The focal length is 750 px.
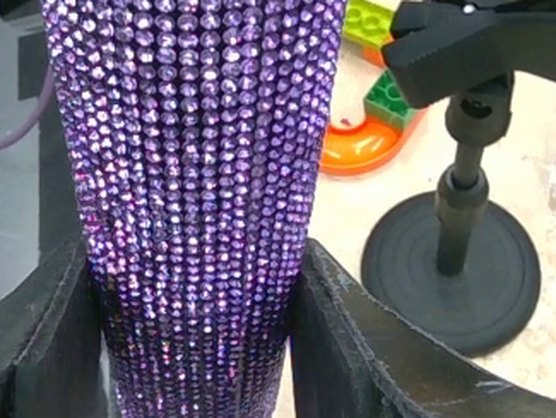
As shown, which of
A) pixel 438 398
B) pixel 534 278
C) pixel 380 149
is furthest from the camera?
pixel 380 149

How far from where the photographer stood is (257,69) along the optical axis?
87 mm

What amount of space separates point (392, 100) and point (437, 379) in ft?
1.439

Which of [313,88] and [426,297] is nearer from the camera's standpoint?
[313,88]

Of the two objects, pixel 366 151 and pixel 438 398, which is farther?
pixel 366 151

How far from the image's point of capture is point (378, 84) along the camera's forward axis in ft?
1.691

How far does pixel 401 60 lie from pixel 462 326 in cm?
26.0

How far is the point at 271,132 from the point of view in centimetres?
9.6

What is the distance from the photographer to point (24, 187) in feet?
1.844

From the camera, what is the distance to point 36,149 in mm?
574

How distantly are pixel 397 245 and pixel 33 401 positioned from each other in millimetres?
431

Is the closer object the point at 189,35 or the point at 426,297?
the point at 189,35

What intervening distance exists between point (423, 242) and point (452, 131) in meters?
0.199

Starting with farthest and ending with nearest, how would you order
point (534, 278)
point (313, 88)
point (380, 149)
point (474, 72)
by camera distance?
point (380, 149)
point (534, 278)
point (474, 72)
point (313, 88)

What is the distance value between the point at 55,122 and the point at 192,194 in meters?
0.516

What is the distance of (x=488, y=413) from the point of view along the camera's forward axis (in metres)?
0.067

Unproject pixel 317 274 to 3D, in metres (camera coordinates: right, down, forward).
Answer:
(0.006, 0.010, 0.120)

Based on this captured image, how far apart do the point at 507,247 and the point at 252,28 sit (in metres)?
0.428

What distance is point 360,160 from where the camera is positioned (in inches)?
20.64

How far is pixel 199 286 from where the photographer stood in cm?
11.4

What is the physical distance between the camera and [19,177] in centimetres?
56.7

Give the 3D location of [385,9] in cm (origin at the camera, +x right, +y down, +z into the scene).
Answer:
(7.9, -14.7, 55.1)

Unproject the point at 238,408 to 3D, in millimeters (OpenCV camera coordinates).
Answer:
(-8, 38, 145)
